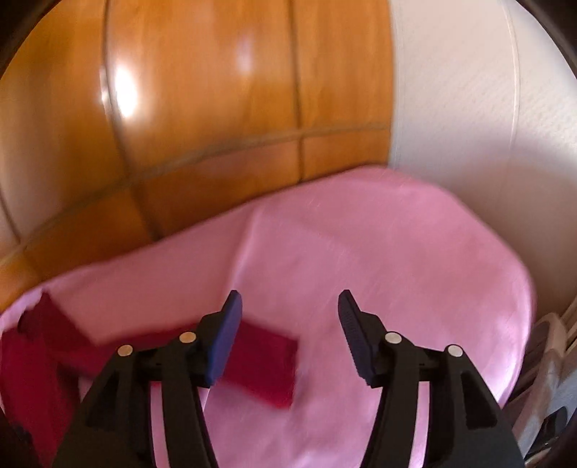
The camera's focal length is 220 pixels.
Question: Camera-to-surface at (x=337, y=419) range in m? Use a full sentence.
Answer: From the viewpoint of this photo, the surface at (x=337, y=419) is 0.151 m away.

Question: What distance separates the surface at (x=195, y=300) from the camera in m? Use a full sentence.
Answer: Seen from the camera, the surface at (x=195, y=300) lies at a depth of 0.267 m.

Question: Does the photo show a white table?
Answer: no

